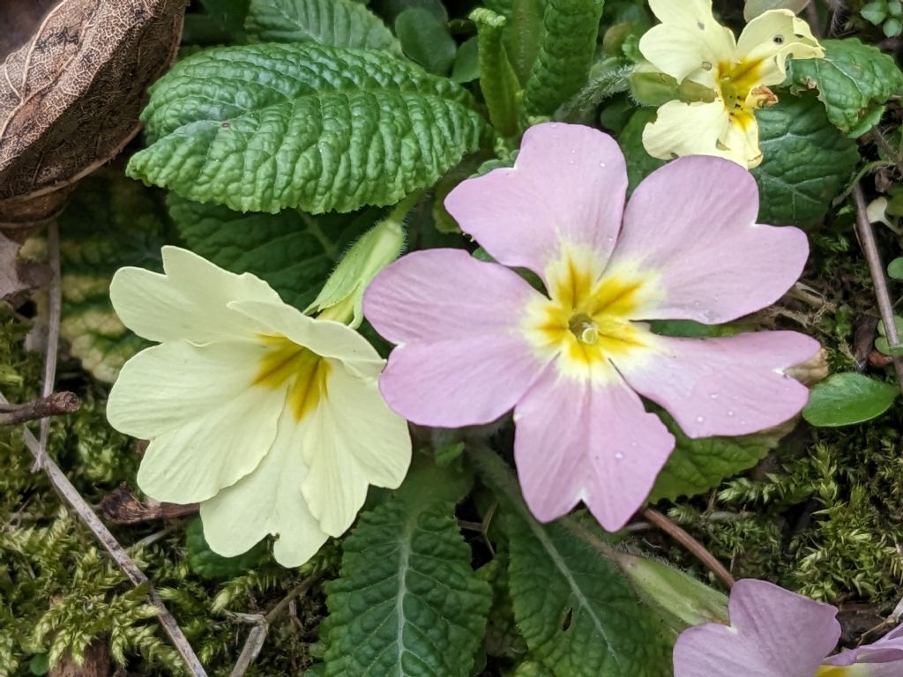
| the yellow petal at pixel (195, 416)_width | 1.3 centimetres |
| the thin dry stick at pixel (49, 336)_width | 0.1 centimetres |
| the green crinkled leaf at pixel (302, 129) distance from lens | 12.3 centimetres |
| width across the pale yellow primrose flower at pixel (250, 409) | 2.7 centimetres |
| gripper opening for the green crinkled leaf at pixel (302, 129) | 1.4 centimetres |
